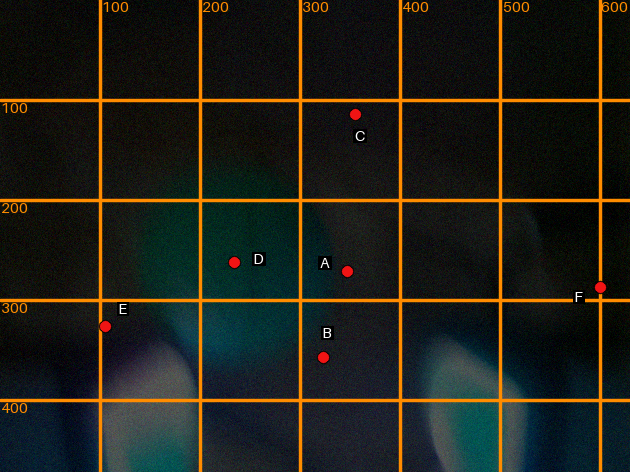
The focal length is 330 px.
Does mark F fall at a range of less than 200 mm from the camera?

Yes.

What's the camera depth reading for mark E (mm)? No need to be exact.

81

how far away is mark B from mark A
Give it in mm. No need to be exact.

24

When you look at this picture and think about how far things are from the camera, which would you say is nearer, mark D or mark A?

mark D

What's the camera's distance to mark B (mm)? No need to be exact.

83

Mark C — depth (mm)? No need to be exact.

69

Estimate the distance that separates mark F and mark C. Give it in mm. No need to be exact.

67

